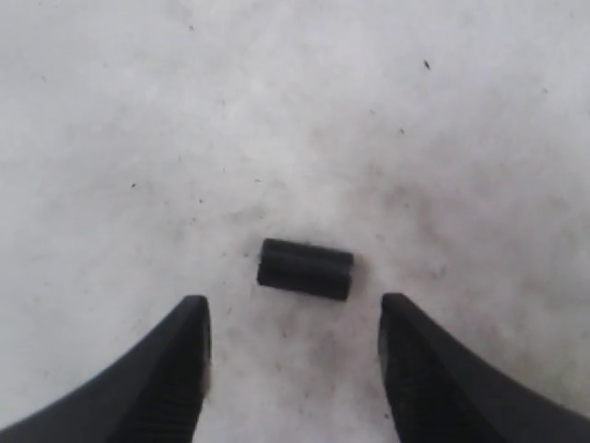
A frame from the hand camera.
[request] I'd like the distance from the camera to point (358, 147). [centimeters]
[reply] It's 16.5 centimetres away.
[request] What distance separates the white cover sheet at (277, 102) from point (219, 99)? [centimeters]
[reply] 2.2 centimetres or so.
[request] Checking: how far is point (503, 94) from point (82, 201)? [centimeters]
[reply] ~16.1 centimetres
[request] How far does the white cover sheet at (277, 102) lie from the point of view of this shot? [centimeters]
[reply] That's 16.5 centimetres.
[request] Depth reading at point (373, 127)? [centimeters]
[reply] Approximately 16.3 centimetres.
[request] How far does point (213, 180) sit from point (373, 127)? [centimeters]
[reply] It comes to 6.3 centimetres.
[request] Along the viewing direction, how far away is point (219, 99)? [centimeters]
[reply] I'd estimate 16.7 centimetres.
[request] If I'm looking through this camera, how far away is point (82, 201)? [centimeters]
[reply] Approximately 17.8 centimetres.
